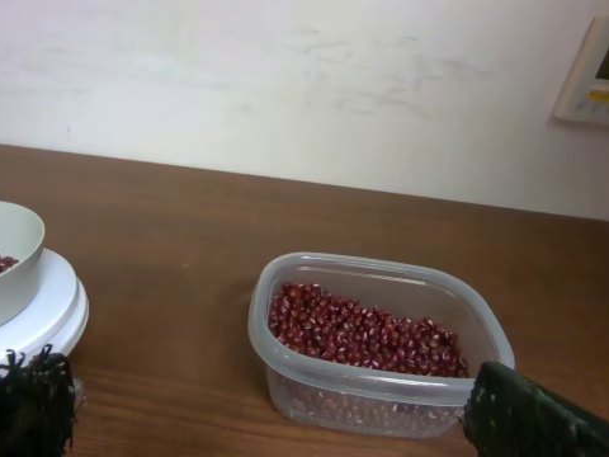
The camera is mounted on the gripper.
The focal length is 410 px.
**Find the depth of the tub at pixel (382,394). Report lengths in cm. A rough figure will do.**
23 centimeters.

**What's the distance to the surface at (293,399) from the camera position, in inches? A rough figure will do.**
10 inches.

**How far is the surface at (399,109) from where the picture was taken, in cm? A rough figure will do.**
58 centimeters.

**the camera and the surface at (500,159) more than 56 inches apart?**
Nope.

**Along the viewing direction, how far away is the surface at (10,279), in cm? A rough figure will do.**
24 centimeters.

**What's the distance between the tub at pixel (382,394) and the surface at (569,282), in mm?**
361 millimeters.

